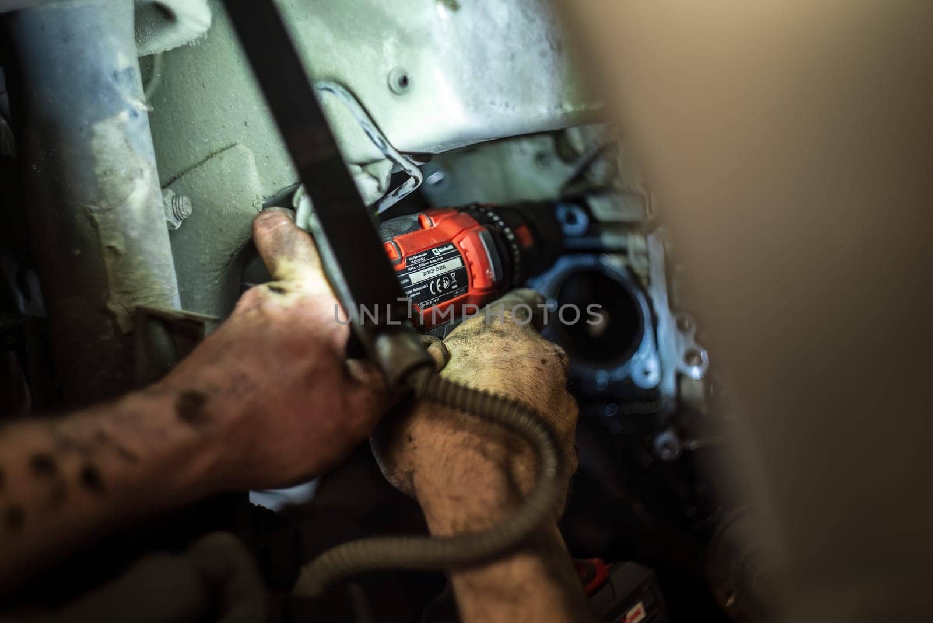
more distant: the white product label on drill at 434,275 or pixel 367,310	white product label on drill at 434,275
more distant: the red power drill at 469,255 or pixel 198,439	red power drill at 469,255
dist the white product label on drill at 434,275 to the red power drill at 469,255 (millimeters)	45
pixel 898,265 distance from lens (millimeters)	274
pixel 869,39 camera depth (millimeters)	264
